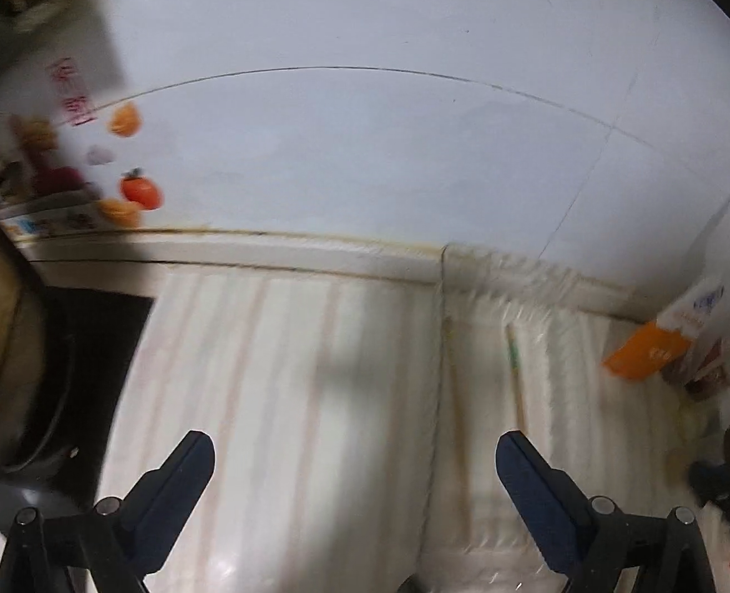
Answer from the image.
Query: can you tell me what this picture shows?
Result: it shows a striped counter surface against a white wall with food-picture decals, with a clear plastic tray holding thin sticks, a dark area with a pot-like object on the left, and an orange and white packet on the right.
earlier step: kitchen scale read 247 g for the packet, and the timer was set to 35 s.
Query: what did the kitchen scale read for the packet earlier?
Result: 247 g
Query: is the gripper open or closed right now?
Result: the gripper is open, with its two fingers spread wide apart.
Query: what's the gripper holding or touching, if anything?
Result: nothing that i can see
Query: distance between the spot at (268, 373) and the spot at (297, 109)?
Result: Best guess: 9 in.
